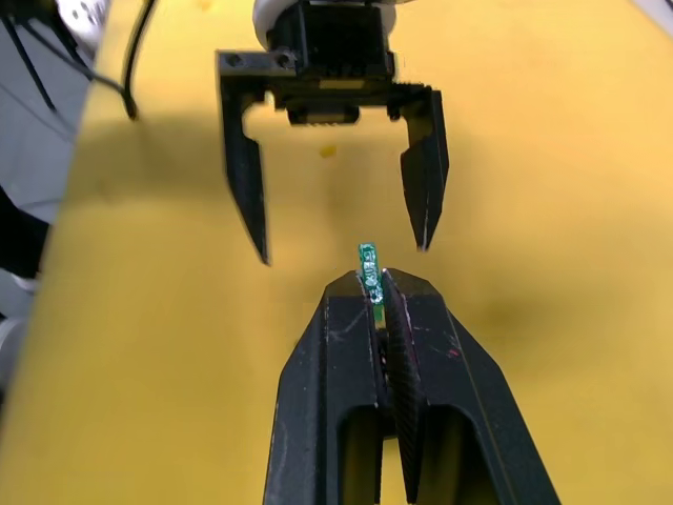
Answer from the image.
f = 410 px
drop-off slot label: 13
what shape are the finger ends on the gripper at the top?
tapered to a point
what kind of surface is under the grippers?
a plain yellow surface
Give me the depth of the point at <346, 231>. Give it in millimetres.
approx. 243 mm
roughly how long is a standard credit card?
a standard credit card is about 8.6 cm long.
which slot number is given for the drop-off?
slot 13
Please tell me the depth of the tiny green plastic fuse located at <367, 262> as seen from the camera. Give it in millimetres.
approx. 109 mm
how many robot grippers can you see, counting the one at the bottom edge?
there are two grippers.
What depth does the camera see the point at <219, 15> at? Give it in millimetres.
approx. 385 mm
